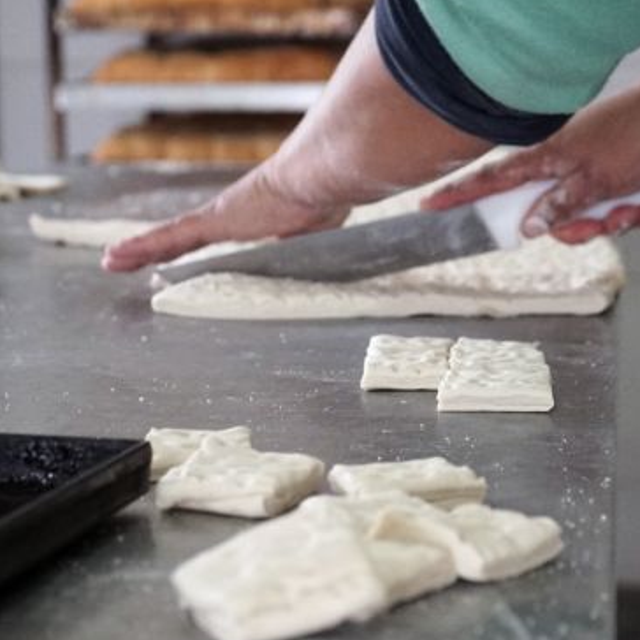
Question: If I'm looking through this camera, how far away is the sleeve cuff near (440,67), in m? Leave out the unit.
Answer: 1.61

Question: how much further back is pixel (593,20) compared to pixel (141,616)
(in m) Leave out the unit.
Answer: 0.23

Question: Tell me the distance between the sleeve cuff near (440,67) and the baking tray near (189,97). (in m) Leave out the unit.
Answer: 1.89

